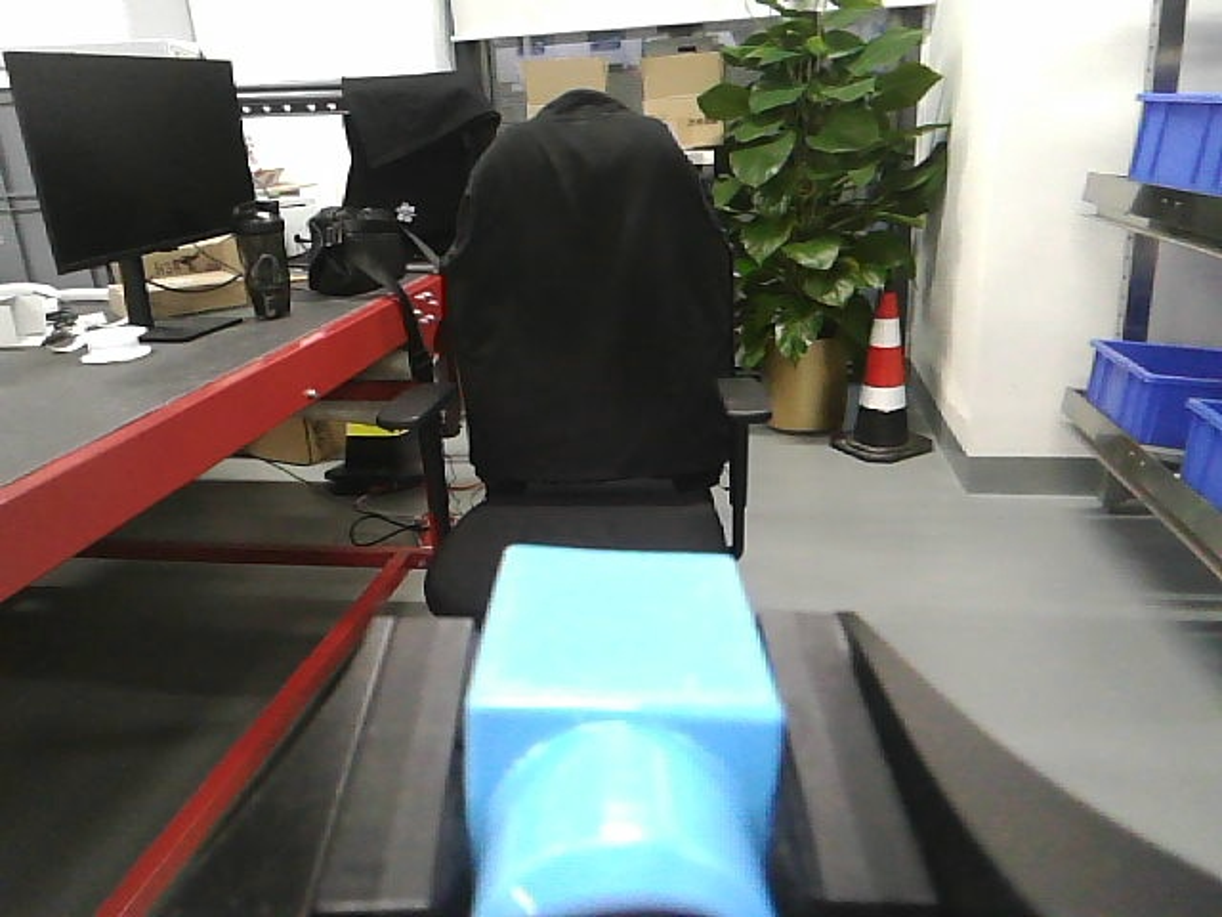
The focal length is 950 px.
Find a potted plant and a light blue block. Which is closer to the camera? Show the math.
Potted plant: at (821, 172), depth ~ 270.7 cm
Light blue block: at (625, 660), depth ~ 8.9 cm
Compare the depths: 8.9 < 270.7
Answer: light blue block
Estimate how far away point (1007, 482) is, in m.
2.528
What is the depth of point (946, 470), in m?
2.704
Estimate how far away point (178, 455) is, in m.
1.222
